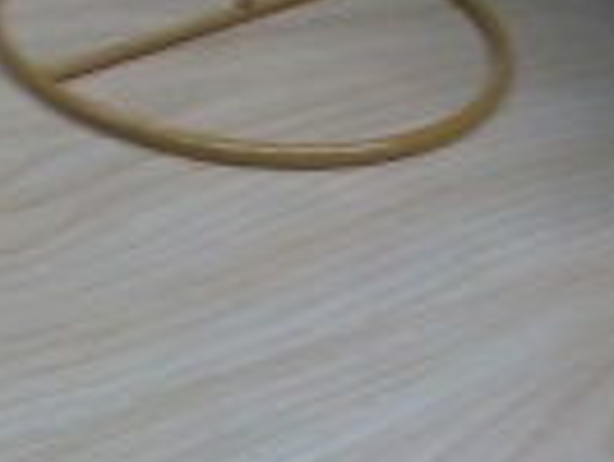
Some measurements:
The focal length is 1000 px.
### Find how much deeper the point at column 11, row 43 is than the point at column 182, row 441 in this image. No need to be exact. Tell me briefly.
That's about 94mm.

### how far away is the point at column 413, row 122 from the camera in this shot
No need to be exact. Tell me briefly.
Somewhere near 275mm.

### What depth would a depth sensor at the camera report for the point at column 200, row 108? No need to be exact. Tell me briefly.
264mm, roughly.

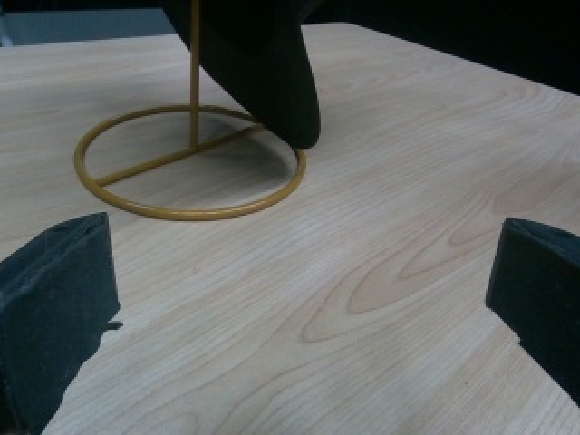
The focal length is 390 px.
### Find how much deeper the point at column 425, row 318 is than the point at column 234, row 399 in this image. No need to be exact. Tell me briefly.
That's about 44mm.

### how far away is the point at column 368, row 265 from the camera in this shot
No need to be exact. Tell me briefly.
Somewhere near 207mm.

### What depth would a depth sensor at the camera report for the point at column 388, row 220? No need to be exact. Tell me briefly.
243mm, roughly.

